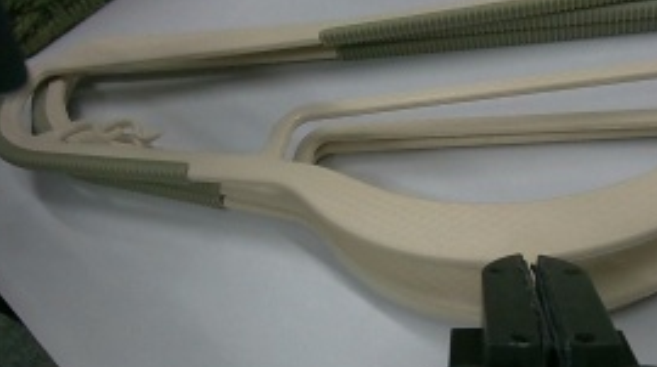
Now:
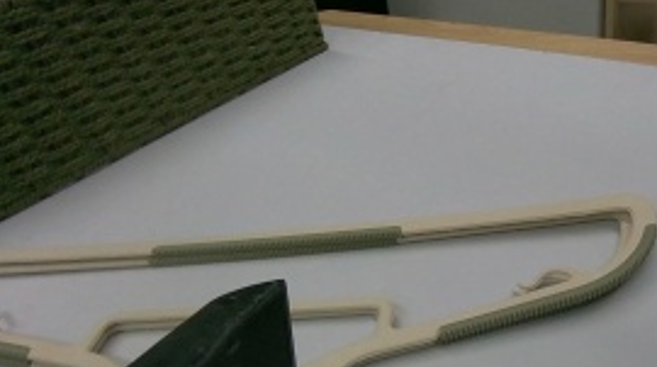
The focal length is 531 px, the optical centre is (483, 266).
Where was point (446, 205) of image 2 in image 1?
out of view
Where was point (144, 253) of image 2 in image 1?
[330, 39]
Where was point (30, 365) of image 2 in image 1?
[222, 201]
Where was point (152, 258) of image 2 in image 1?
[341, 47]
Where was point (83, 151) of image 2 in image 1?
out of view
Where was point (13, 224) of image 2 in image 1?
[124, 4]
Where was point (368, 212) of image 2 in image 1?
out of view
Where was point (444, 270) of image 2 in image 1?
out of view
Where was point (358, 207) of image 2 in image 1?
out of view
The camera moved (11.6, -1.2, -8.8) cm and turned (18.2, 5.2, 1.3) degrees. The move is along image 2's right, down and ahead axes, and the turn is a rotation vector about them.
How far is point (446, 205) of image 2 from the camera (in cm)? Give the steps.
Same point in image 1: out of view, so can't triangulate
Depth ≈ 31.7 cm
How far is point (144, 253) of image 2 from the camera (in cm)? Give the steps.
Same point in image 1: (330, 39)
Lens distortion: small
Without the rotation = (330, 39) rotated by (-18.2, -5.2, -1.3) degrees = (287, 220)
Parallax in x = 287 - 144 = 143 px
Pixels from centre = 287 - 483 = -196 px
Depth = (focal length × move right - pixels from centre × move ahead) / parallax = (531 × 11.6 - (-196) × (-8.8)) / 143 = (6159.6 - 1724.8) / 143 = 4434.8 / 143 = 31.0 cm
